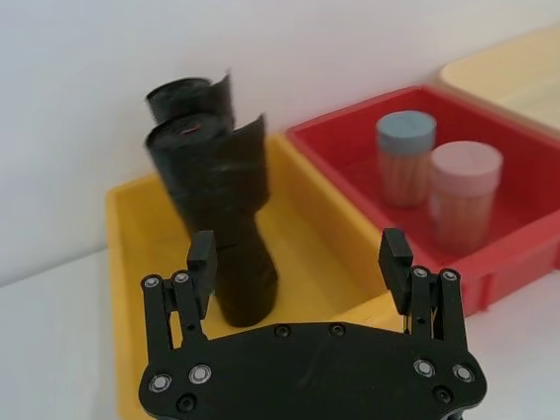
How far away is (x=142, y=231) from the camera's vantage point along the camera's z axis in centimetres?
40.4

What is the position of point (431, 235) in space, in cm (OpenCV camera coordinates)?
(14.8, 2.5, 37.5)

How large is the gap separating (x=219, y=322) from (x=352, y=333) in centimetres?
23.4

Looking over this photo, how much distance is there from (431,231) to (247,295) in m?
0.19

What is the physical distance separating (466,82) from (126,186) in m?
0.44

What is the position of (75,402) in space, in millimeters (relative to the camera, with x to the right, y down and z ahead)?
(-153, 144, 297)

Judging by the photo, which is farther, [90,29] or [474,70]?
[474,70]

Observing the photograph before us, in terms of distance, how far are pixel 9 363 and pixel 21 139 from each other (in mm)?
191

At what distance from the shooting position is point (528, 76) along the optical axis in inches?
21.84

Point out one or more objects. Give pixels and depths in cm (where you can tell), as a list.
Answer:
- thinner roll (187,99)
- garbage bag (224,226): 26.8 cm

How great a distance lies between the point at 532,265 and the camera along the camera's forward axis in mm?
306

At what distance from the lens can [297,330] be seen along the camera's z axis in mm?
117

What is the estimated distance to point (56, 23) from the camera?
30.4 centimetres

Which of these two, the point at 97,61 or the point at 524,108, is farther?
the point at 524,108

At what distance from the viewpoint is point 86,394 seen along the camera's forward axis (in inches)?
11.85

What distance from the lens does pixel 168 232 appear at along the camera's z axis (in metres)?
0.42

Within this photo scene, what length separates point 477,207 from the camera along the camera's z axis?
1.071ft

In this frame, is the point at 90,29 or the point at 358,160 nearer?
the point at 90,29
